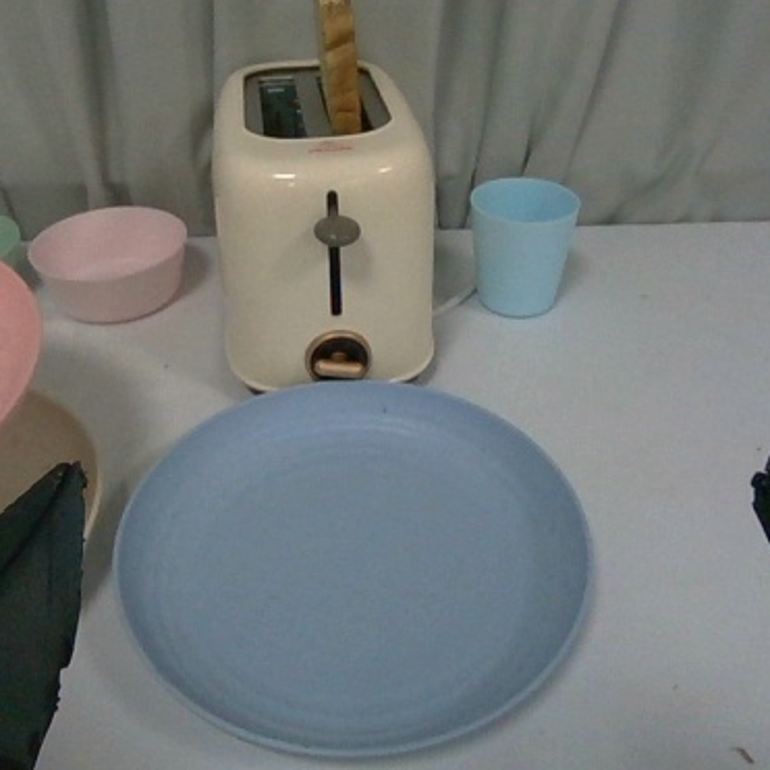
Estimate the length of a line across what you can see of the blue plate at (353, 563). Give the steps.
True size ≈ 22.1 cm
Opposite edges: (115, 569), (590, 569)
Size in the image = 590 − 115 = 475 px
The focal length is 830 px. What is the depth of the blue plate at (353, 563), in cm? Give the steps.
Distance from the camera = focal length × true size ÷ size in the image = 830 × 22.1 ÷ 475 = 38.6 cm
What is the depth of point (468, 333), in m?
0.590
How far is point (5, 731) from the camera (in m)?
0.078
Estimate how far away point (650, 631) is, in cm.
37.5
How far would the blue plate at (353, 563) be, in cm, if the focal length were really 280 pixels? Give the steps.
Distance from the camera = focal length × true size ÷ size in the image = 280 × 22.1 ÷ 475 = 13.0 cm
